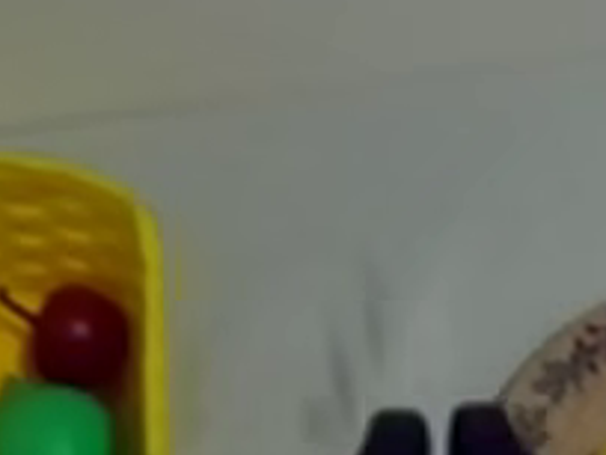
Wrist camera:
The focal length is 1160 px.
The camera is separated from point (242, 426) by 576 mm.
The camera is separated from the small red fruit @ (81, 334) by 554 mm.
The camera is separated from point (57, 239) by 560 mm.
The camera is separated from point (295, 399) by 585 mm.
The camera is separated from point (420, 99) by 686 mm.
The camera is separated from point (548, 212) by 641 mm.
